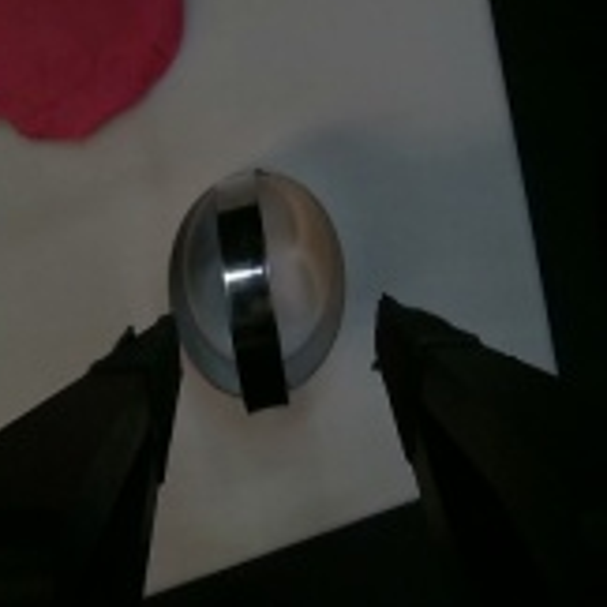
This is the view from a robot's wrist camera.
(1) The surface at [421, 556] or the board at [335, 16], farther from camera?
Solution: the surface at [421, 556]
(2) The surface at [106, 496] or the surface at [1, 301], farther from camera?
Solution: the surface at [1, 301]
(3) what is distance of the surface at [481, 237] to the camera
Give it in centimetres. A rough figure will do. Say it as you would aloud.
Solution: twenty-two centimetres
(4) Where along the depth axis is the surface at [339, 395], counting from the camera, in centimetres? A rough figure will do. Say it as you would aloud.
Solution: twenty-two centimetres
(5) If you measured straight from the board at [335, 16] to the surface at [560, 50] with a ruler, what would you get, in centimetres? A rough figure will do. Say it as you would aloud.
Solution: eight centimetres
